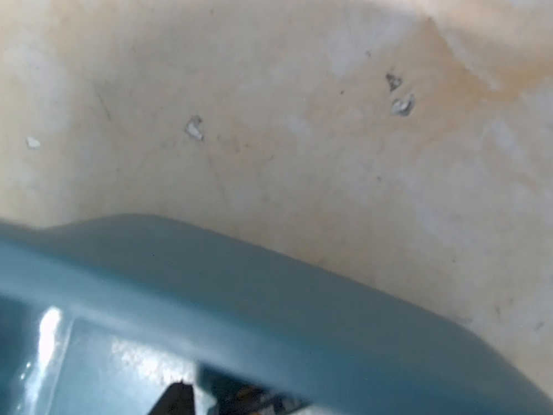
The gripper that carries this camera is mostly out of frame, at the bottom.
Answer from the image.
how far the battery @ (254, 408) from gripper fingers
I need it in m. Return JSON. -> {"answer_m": 0.01}
